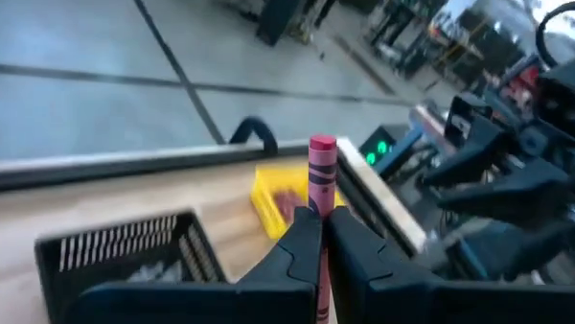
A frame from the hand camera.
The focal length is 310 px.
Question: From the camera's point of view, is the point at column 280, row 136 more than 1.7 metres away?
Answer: yes

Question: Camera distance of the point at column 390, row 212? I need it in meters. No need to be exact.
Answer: about 0.7 metres

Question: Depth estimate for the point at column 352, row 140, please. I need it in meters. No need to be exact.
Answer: about 2.9 metres

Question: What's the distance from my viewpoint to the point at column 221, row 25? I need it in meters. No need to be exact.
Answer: about 3.2 metres

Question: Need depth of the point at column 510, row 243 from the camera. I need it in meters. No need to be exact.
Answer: about 0.5 metres

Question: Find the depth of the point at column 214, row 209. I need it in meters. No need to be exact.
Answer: about 0.5 metres

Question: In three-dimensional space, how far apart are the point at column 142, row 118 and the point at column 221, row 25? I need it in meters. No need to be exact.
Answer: about 1.8 metres

